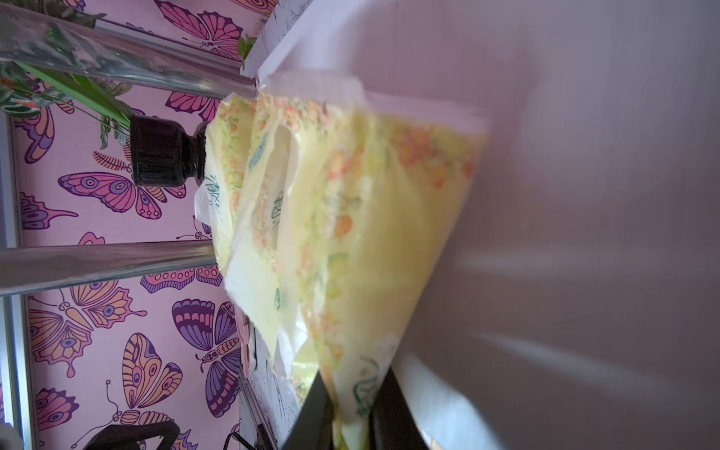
How far into the scene is the spot at pixel (161, 204), counting from the camera?
Roughly 23.1 inches from the viewpoint.
Camera-to-spot at pixel (380, 366) range?
2.6 inches, roughly.
What is the direct line distance between the spot at pixel (161, 204) and the spot at pixel (241, 181)?
Around 22.4 inches.
Estimate depth: the spot at pixel (187, 107).
The spot at pixel (187, 107) sits about 23.5 inches away.
Does the camera see the spot at pixel (432, 29) at a greater distance than the spot at pixel (96, 221)? (yes/no)
No
So how far away from us is the spot at pixel (132, 77) in this picture?
It's about 8.4 inches away.
Can you tell how far the spot at pixel (241, 181) is from the camera?
Around 6.3 inches.
